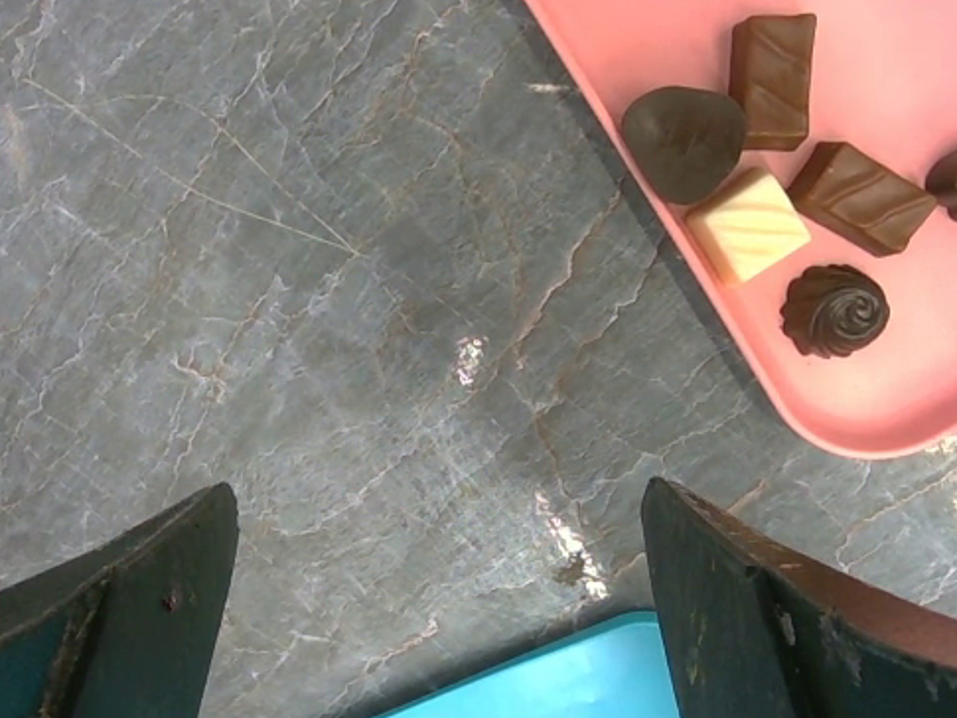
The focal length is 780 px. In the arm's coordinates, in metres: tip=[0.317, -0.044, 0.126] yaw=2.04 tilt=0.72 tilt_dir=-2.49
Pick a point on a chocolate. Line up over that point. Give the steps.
Chocolate: at (683, 133)
Going straight down, the gripper lands at: (497, 400)
Offset right in the picture ≈ 0.054 m
Offset up in the picture ≈ 0.080 m
Picture right, in the arm's axes = (cos(yaw), sin(yaw)) = (cos(2.04), sin(2.04)) = (-0.452, 0.892)
Picture up, in the arm's axes = (-sin(yaw), cos(yaw)) = (-0.892, -0.452)
Move = offset right × picture right + offset up × picture up = 0.054 × (-0.452, 0.892) + 0.080 × (-0.892, -0.452) = (-0.096, 0.012) m
New position = tip + move = (0.317, -0.044) + (-0.096, 0.012) = (0.221, -0.032) m
Distance to move = √((-0.096)² + 0.012²) = 0.097 m
Lined up before the move (within 0.02 m)? 0.097 ≥ 0.02, so no
